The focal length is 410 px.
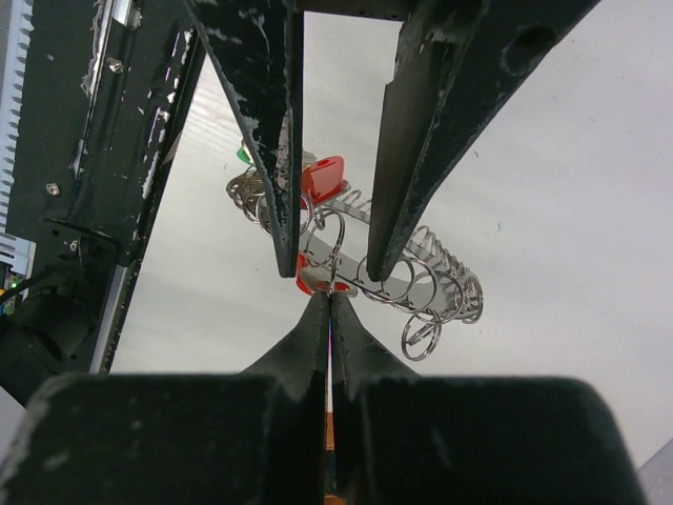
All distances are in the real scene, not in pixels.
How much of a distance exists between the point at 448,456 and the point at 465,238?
0.396 meters

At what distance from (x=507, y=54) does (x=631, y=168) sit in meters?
0.401

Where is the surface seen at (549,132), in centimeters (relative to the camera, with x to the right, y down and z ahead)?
(19.1, -11.0, 36.6)

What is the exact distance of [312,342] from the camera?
96 millimetres

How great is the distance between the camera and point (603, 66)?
0.345 m

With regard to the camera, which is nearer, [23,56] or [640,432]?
[23,56]

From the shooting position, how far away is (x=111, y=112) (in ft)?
1.122

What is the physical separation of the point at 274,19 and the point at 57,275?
0.427m

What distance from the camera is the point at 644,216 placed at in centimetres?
40.5

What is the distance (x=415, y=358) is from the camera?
45.4cm

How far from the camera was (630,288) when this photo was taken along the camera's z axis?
1.447 feet

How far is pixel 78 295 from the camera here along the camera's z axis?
15.91 inches

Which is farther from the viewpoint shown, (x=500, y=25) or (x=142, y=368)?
(x=142, y=368)

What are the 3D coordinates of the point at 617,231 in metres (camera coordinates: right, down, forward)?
(0.285, -0.022, 0.411)

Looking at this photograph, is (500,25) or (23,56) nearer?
(500,25)

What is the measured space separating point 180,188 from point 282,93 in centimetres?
32.6

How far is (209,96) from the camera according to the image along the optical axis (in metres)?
0.343
